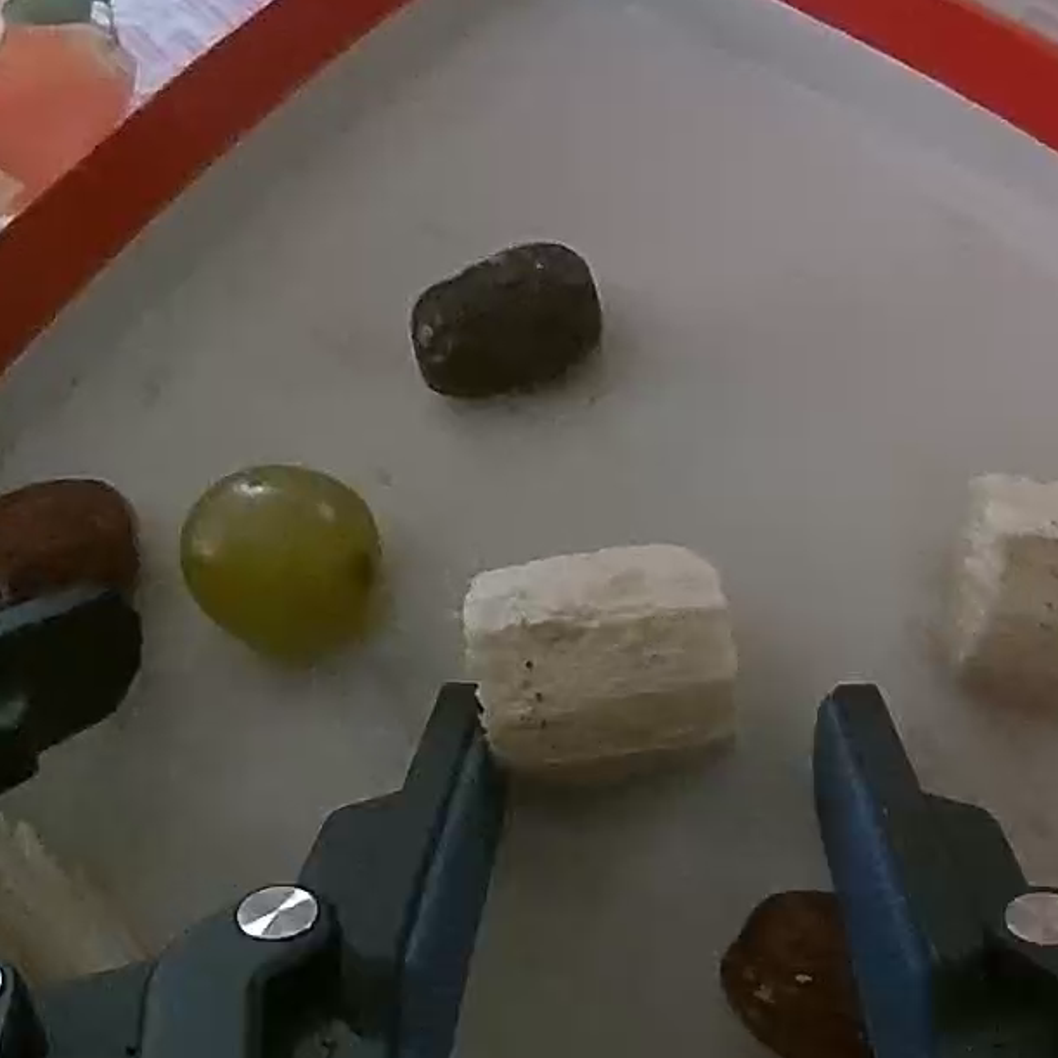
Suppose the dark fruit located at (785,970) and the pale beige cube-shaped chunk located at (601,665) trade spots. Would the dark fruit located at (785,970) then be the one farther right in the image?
no

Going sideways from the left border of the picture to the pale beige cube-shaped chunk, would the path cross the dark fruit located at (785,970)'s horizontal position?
no

